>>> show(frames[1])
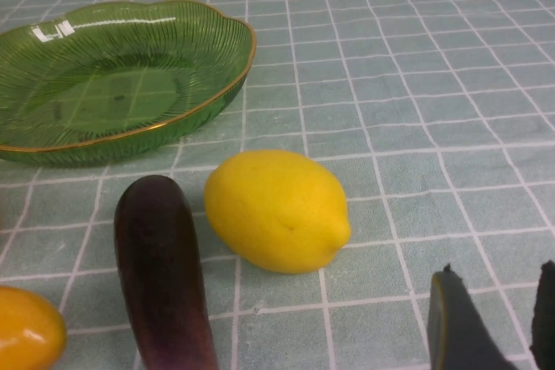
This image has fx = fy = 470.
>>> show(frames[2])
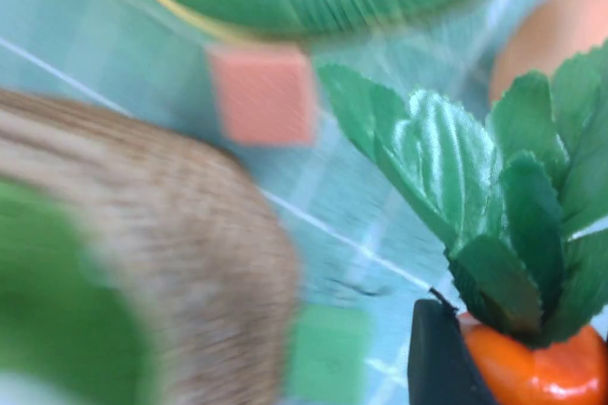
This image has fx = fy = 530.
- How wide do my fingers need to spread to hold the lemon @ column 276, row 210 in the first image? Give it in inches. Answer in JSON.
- {"result_in": 3.1}
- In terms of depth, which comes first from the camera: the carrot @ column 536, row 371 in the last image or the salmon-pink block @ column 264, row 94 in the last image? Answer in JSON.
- {"result": "carrot"}
